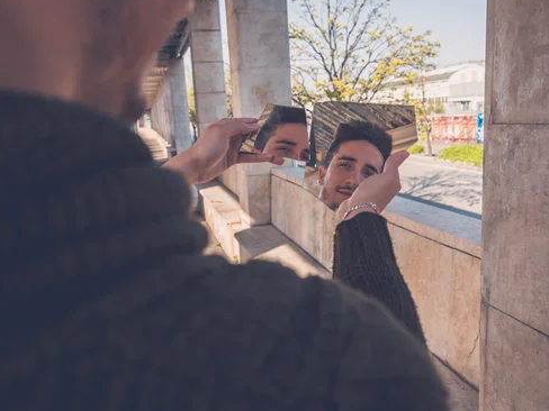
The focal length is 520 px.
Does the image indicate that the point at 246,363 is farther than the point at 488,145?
No

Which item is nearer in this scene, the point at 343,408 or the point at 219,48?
the point at 343,408

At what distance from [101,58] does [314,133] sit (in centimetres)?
194

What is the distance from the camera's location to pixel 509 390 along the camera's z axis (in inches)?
88.9

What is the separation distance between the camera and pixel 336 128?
2414 millimetres

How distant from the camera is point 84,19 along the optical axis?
2.05ft

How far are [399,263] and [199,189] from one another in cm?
985

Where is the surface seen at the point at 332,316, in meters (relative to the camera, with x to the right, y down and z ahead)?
(0.06, 0.12, 0.58)

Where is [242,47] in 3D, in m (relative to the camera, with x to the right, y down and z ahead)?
(-0.48, -2.37, 7.85)

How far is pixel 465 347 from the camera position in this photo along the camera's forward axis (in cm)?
352

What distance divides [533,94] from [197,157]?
1.31m

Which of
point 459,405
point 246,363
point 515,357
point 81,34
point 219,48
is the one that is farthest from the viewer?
point 219,48

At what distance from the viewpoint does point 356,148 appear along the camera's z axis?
2371 millimetres

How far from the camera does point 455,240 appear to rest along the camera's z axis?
3.44 metres

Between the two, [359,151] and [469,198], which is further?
[469,198]

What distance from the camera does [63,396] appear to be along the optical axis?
1.57 ft

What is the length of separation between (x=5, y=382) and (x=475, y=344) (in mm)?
3428

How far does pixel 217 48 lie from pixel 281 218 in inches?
310

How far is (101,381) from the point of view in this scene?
19.3 inches

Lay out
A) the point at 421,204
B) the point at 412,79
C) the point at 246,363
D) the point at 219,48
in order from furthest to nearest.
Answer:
1. the point at 219,48
2. the point at 412,79
3. the point at 421,204
4. the point at 246,363

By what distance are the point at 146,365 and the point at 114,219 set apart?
15cm

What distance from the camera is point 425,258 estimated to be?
383 centimetres

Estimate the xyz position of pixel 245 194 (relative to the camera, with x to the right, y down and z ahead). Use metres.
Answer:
(-0.47, -0.18, 8.58)
